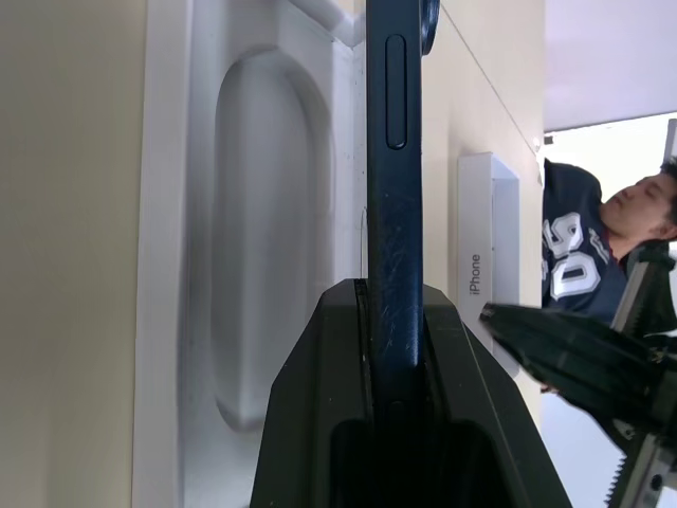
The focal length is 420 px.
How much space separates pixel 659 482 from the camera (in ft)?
0.519

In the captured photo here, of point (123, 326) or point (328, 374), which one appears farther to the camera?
point (123, 326)

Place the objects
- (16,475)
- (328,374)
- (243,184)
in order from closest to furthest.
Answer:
(328,374)
(16,475)
(243,184)

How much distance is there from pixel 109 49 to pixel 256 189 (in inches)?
2.01

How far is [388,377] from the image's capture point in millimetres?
64

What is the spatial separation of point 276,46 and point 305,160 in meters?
0.037

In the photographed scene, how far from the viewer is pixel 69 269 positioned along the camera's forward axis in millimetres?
92

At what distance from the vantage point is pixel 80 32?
0.094 meters

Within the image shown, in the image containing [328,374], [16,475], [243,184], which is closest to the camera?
[328,374]

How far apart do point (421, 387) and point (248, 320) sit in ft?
0.233

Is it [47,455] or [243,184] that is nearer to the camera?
[47,455]

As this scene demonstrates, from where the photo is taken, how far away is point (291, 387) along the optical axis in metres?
0.063

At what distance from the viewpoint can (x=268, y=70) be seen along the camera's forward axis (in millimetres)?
130

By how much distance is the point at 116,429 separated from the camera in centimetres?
10.0

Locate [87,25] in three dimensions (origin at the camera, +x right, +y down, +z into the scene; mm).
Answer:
(-58, -53, 94)

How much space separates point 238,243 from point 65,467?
2.63 inches

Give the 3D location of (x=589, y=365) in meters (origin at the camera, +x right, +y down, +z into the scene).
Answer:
(0.095, 0.041, 0.156)

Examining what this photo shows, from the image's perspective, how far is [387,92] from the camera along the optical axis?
0.225 feet

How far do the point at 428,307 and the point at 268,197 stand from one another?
74 mm

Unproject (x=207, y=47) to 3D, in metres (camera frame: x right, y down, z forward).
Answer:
(-0.034, -0.054, 0.107)

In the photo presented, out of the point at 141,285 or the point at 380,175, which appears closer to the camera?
the point at 380,175

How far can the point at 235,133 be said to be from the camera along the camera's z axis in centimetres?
11.9
